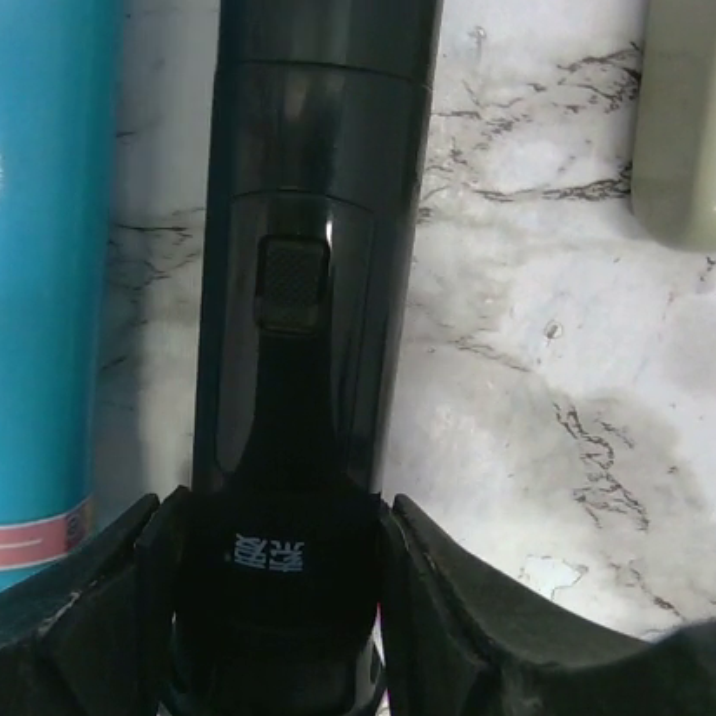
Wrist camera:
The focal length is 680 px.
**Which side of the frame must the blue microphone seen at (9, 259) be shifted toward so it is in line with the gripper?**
right

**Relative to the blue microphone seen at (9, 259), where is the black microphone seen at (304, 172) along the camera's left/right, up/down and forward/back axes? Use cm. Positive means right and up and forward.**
+4.8, +1.2, -0.4

